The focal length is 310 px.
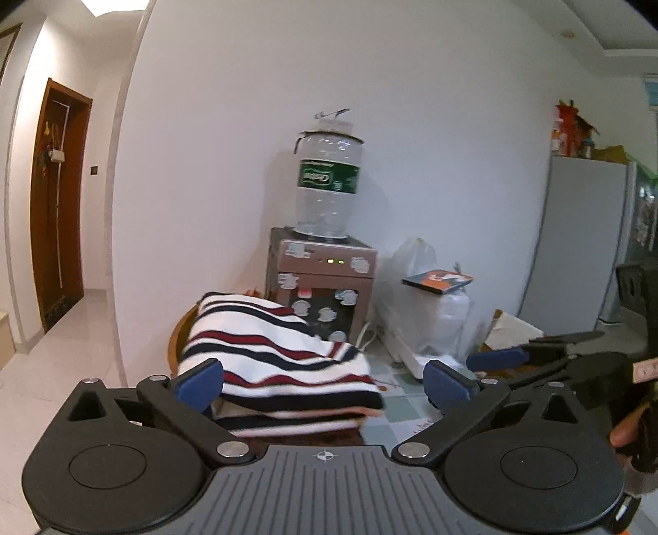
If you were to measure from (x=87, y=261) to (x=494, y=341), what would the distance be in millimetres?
3515

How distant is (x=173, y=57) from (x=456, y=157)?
3.529 feet

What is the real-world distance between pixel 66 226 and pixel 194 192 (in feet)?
8.62

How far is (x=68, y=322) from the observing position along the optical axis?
201.5 centimetres

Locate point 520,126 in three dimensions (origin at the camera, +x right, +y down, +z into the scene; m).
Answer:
(0.904, -0.743, 1.073)

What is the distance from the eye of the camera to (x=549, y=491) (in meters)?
0.04

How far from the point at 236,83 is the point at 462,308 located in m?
0.94

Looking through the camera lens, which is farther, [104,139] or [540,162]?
[104,139]

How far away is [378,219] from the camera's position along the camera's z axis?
1.04m

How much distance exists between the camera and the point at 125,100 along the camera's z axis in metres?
0.69

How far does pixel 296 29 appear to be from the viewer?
749mm

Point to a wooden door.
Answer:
(58, 198)

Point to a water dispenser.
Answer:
(321,284)

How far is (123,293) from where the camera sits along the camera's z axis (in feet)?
2.91

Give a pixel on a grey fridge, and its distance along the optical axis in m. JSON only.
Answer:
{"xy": [576, 239], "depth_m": 1.082}

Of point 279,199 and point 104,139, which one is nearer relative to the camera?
point 279,199

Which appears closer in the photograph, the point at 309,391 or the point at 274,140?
the point at 309,391

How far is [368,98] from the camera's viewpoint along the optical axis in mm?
889

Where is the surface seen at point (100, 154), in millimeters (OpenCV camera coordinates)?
(-2187, -1287, 2209)

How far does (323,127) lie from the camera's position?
0.75m
